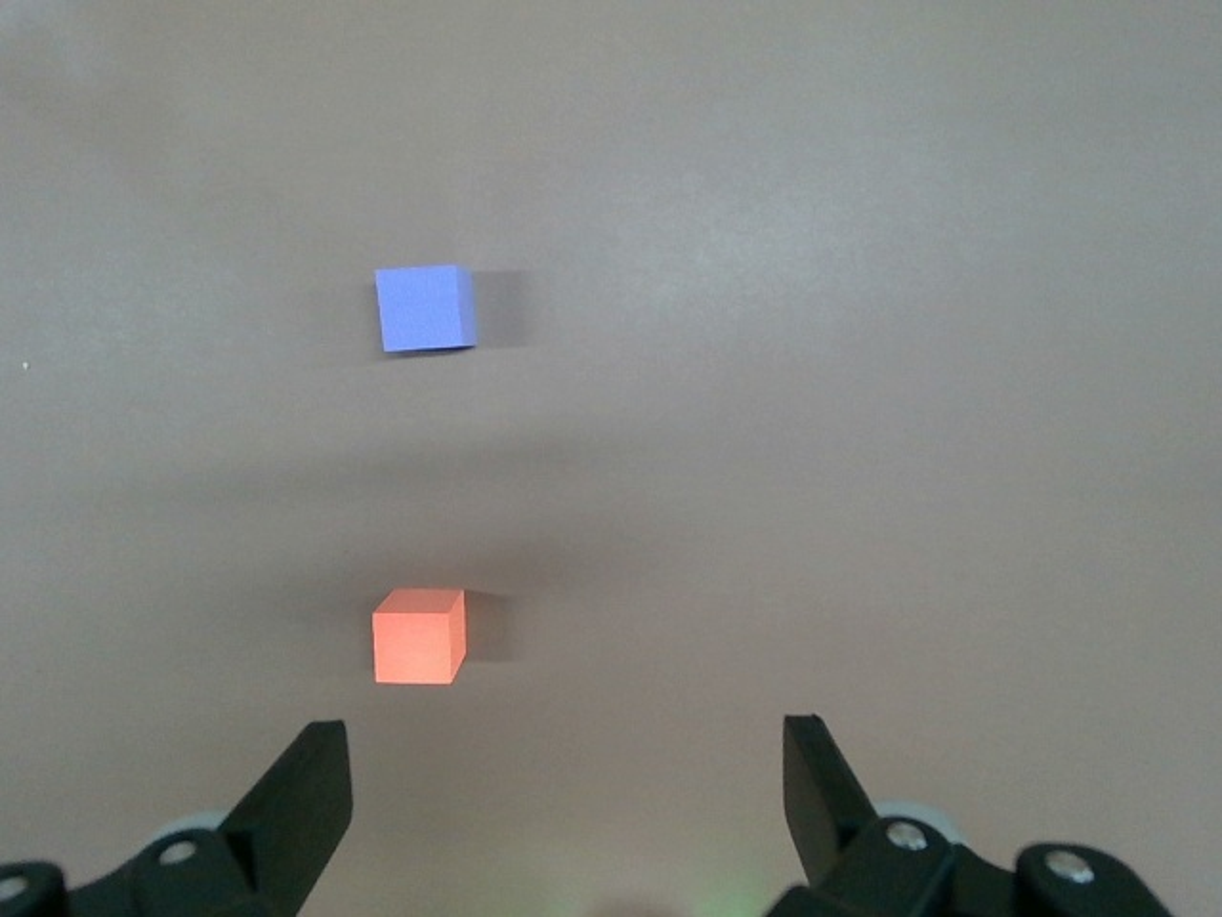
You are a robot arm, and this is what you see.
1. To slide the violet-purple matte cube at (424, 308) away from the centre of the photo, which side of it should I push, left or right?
right
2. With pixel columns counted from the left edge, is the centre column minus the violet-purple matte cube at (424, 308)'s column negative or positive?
positive
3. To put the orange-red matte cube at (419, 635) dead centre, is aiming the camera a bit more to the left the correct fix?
yes
